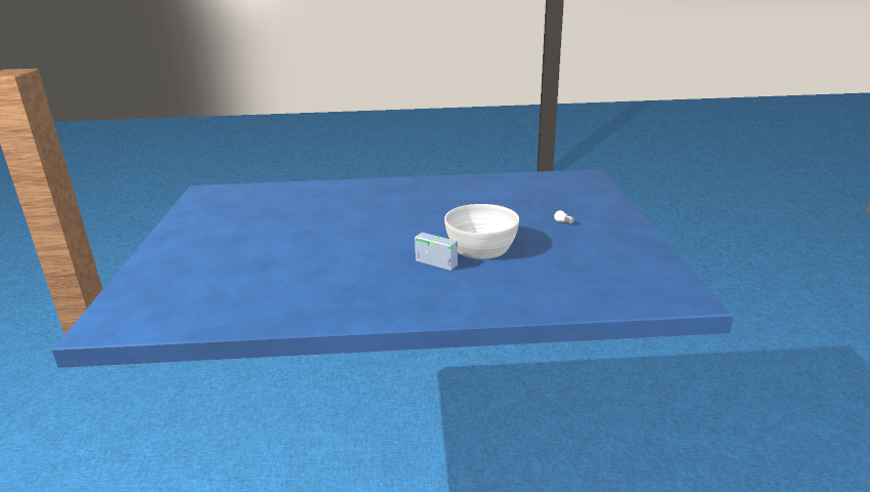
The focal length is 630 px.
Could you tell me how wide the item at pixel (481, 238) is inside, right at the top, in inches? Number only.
4.4
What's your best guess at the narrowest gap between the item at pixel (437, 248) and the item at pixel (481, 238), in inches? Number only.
0.6
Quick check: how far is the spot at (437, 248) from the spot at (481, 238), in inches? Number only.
2.6
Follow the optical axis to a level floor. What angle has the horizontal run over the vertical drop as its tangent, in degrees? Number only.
64
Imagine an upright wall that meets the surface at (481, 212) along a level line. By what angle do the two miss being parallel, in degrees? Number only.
11
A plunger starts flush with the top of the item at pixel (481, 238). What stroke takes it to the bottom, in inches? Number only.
1.9
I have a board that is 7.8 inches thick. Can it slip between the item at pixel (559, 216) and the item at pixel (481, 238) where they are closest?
No.
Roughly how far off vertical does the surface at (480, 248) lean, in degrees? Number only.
20
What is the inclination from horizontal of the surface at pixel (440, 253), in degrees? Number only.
90
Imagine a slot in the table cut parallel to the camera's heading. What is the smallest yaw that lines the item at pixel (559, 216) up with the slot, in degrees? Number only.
42
